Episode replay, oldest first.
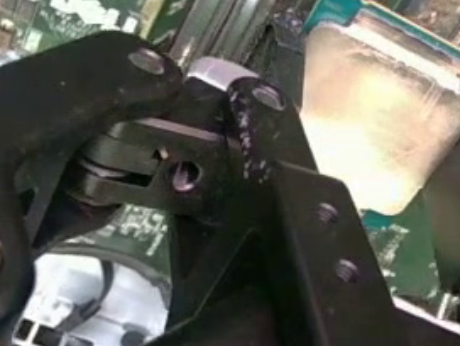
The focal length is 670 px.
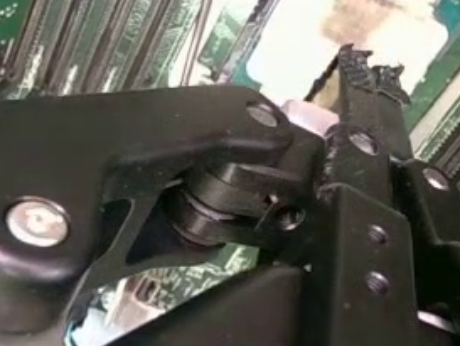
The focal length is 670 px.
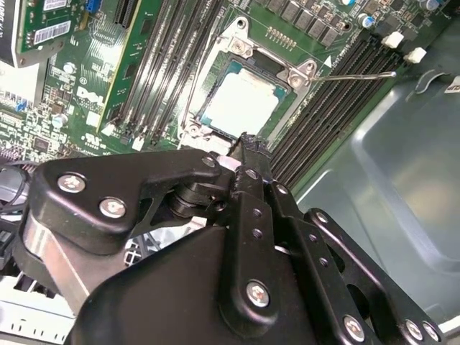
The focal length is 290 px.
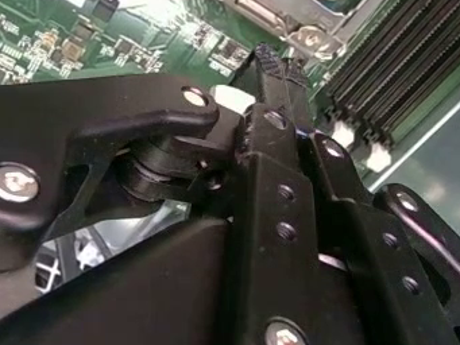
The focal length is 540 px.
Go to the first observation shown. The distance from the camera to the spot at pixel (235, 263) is four inches.
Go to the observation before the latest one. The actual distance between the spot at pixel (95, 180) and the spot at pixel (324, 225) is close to three inches.
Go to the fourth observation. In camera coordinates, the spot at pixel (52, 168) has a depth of three inches.
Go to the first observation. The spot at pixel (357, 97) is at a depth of six inches.
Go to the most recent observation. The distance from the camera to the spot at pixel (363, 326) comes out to three inches.
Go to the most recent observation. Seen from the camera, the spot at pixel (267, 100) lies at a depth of six inches.
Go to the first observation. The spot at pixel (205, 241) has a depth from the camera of four inches.
